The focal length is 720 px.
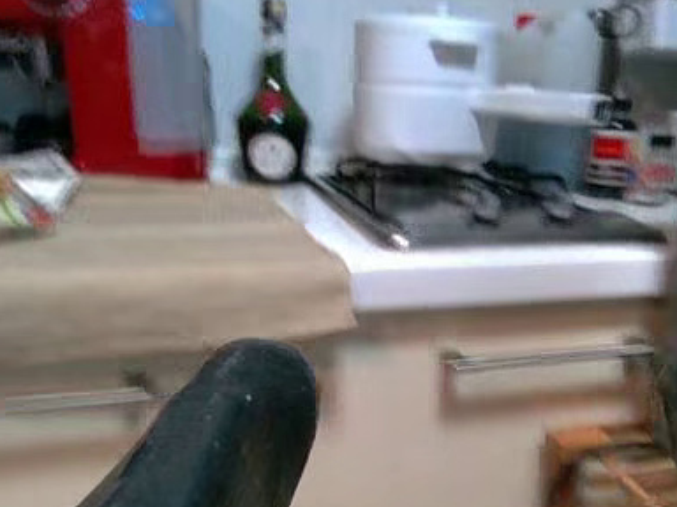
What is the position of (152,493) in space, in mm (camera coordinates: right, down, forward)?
(-16, 21, 64)

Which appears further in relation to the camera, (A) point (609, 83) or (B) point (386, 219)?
(A) point (609, 83)

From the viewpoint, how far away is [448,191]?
81.2 centimetres

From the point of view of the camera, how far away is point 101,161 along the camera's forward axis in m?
0.84

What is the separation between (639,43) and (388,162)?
18.20 inches

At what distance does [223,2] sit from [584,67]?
0.50 metres

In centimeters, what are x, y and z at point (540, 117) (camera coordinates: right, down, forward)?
(23.2, -15.7, 80.6)

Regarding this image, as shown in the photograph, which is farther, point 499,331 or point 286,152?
point 286,152

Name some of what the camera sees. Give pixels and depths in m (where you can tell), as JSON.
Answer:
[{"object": "white pot", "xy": [425, 80], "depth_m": 0.858}, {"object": "dark bottle", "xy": [272, 125], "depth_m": 0.961}, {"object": "red coffee machine", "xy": [78, 44]}]

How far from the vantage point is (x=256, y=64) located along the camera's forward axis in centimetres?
105.8

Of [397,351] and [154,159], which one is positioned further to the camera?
[154,159]

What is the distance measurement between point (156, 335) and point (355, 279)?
149 mm

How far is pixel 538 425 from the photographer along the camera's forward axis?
63.7 centimetres

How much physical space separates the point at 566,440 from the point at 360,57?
541 millimetres

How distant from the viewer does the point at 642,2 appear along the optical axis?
3.478 feet

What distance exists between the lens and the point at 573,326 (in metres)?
0.61

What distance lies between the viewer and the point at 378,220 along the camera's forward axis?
697 mm

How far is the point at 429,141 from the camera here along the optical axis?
86.8 centimetres
